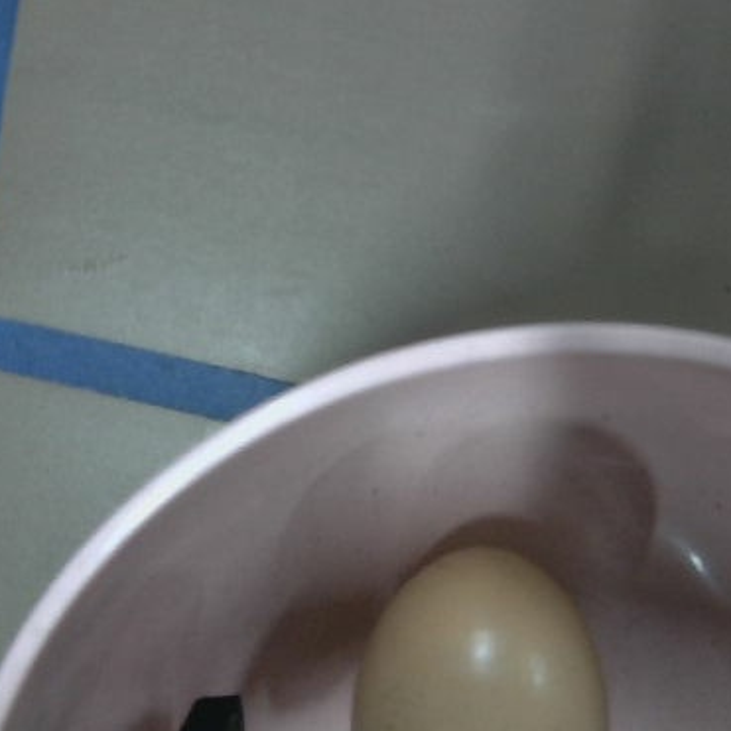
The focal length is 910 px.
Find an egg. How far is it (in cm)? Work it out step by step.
Location: (477, 696)
Opposite edges: (353, 705), (605, 705)
Size in the image = 605 - 353 = 252 px
Real size: about 4.2 cm
Depth = focal length * real size / size in the image = 910 * 4.2 / 252 = 15.2 cm
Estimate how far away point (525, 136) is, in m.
0.16
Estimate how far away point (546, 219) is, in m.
0.17
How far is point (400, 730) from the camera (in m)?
0.14
